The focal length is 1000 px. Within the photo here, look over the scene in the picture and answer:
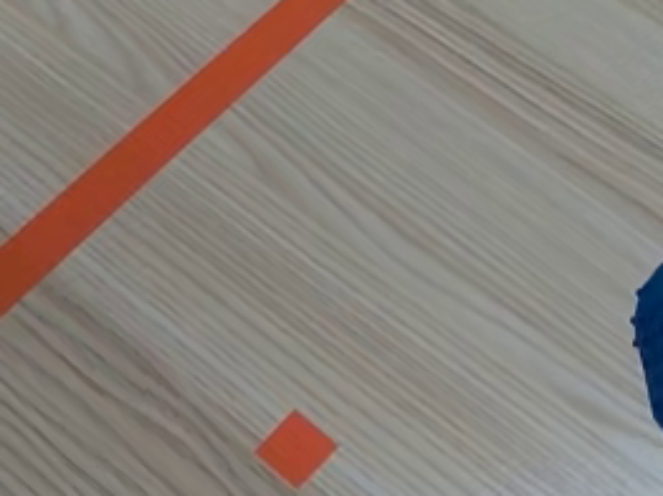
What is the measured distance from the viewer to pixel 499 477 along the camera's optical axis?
322 mm

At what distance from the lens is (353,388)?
1.088 ft

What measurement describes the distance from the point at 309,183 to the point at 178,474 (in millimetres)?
117

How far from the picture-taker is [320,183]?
14.48 inches

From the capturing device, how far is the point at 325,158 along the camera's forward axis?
0.37 metres

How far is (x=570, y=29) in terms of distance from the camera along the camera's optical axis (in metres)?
0.41

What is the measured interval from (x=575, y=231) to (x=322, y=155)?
98 millimetres

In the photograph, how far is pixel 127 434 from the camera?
0.32 meters

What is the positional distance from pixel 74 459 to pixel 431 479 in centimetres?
11.4

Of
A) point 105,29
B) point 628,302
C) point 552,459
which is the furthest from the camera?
point 105,29

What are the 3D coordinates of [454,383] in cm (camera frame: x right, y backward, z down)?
(4.1, -33.6, 4.6)

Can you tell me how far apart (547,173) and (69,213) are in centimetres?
17.8

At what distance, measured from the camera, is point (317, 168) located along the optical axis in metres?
0.37

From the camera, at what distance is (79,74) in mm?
381

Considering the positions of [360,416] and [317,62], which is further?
[317,62]

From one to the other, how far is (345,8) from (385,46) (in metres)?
0.03

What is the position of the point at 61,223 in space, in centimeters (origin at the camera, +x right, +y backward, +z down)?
(-9.5, -35.1, -0.9)

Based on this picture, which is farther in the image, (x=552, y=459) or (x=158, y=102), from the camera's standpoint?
(x=158, y=102)

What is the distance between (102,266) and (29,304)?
0.03m

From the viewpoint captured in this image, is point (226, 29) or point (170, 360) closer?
point (170, 360)

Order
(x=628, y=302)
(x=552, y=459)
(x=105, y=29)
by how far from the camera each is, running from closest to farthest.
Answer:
1. (x=552, y=459)
2. (x=628, y=302)
3. (x=105, y=29)

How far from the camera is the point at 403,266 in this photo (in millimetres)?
355

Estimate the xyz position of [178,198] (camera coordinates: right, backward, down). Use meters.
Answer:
(-0.055, -0.360, -0.018)
